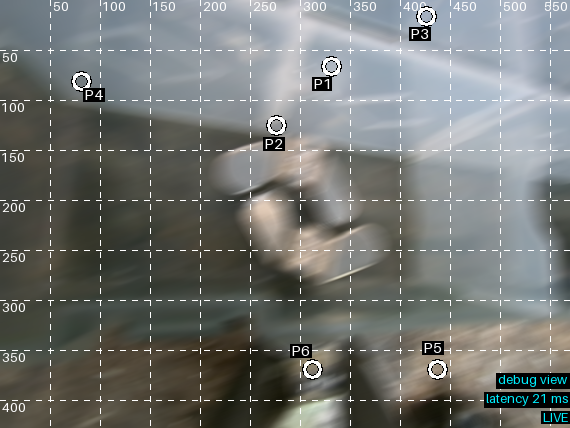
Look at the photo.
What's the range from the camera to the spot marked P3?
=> It's roughly 11.2 centimeters from the lens.
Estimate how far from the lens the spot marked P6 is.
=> The spot marked P6 sits about 8.4 centimeters away.
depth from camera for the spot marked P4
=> The depth is 7.8 centimeters.
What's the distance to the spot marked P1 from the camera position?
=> Maybe 6.4 centimeters.
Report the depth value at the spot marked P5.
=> Close to 11.7 centimeters.
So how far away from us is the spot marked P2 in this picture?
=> I'd estimate 9.8 centimeters.
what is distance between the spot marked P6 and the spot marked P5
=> 7.7 centimeters
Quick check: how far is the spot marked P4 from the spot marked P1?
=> It comes to 7.5 centimeters.
